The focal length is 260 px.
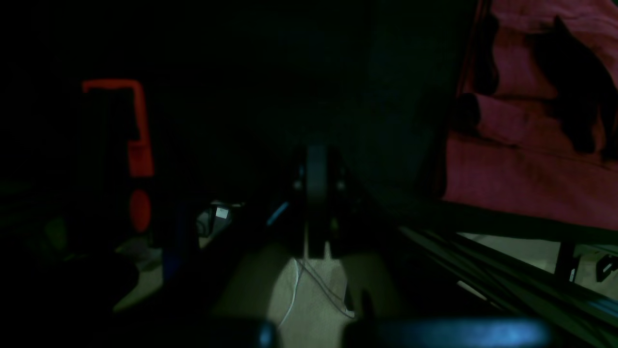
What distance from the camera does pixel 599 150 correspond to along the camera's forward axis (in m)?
0.214

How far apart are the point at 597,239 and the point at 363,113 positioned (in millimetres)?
240

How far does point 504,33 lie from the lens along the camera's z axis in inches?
7.27

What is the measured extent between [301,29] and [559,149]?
22.1 cm

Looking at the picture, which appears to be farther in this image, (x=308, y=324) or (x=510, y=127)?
(x=308, y=324)

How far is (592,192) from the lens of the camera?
0.712 feet

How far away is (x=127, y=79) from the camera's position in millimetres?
155

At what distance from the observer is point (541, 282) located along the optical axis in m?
0.342

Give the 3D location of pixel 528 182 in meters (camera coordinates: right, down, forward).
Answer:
(0.170, 0.004, 0.206)

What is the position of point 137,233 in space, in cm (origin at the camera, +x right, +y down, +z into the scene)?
(-9.2, 2.9, 13.5)

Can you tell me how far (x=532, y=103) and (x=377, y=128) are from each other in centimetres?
12.6

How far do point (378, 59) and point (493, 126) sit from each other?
3.64 inches

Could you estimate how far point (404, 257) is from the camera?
2.39 inches

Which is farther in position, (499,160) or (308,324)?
(308,324)

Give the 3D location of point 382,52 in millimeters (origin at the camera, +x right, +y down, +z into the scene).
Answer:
(46, -84, 178)

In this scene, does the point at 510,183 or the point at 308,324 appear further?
the point at 308,324

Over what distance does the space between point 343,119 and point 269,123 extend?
0.163ft

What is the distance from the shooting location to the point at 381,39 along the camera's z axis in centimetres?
17.7

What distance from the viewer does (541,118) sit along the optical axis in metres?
0.200

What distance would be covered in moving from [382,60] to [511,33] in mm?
98

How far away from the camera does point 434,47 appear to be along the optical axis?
0.184m
